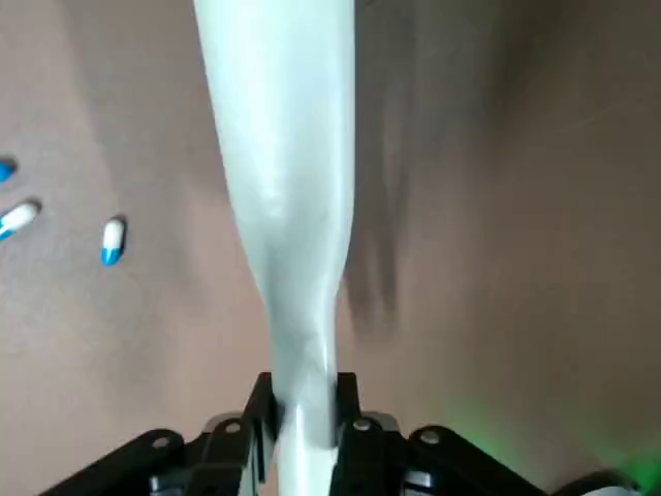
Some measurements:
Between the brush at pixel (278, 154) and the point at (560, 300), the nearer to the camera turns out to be the brush at pixel (278, 154).
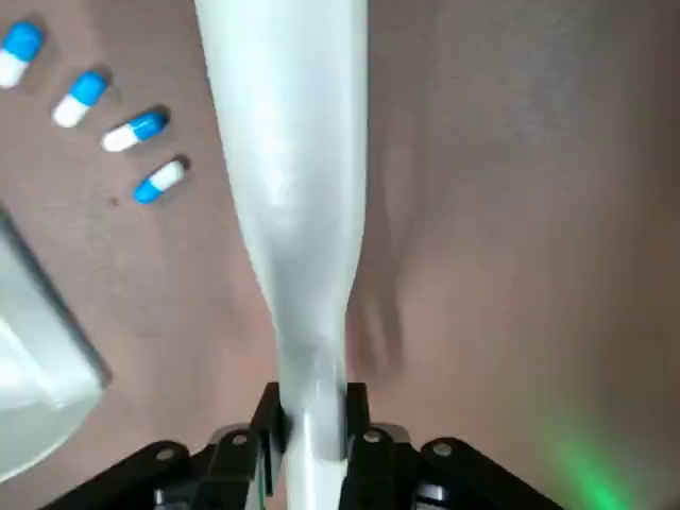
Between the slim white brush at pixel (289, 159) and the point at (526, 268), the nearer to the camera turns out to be the slim white brush at pixel (289, 159).
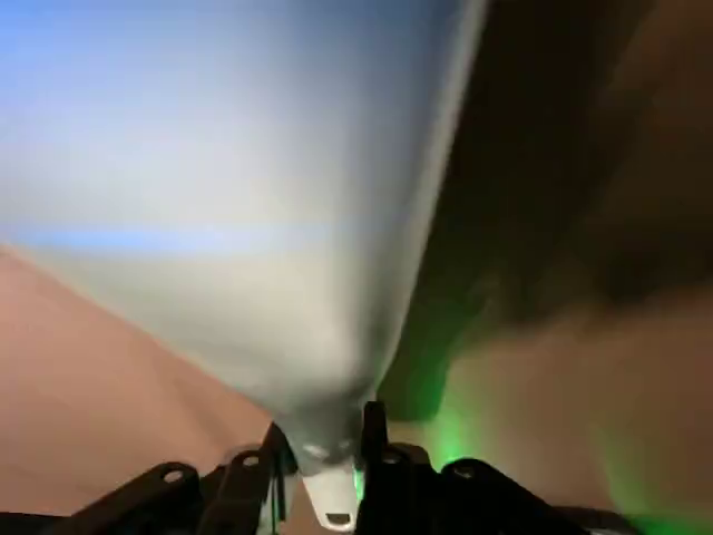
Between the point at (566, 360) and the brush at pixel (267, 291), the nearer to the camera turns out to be the brush at pixel (267, 291).
